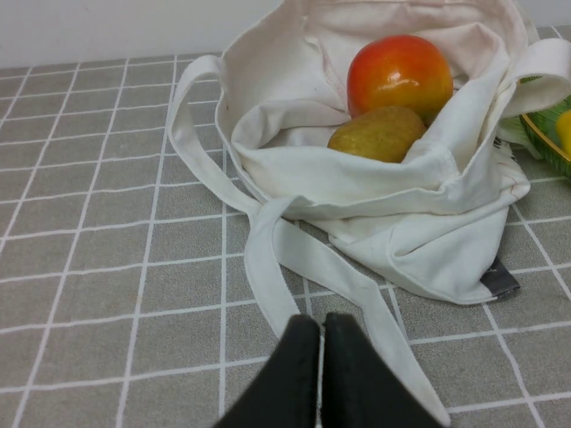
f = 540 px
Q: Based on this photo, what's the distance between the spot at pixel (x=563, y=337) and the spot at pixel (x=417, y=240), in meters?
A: About 0.088 m.
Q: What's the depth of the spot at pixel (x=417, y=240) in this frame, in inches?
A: About 10.3 in.
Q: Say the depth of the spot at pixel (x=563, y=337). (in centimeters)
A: About 26.2 cm.
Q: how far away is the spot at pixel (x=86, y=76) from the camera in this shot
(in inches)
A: About 19.4 in.
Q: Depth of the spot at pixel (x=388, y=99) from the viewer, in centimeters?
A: About 31.5 cm.
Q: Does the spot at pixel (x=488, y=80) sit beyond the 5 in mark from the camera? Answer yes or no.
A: Yes.
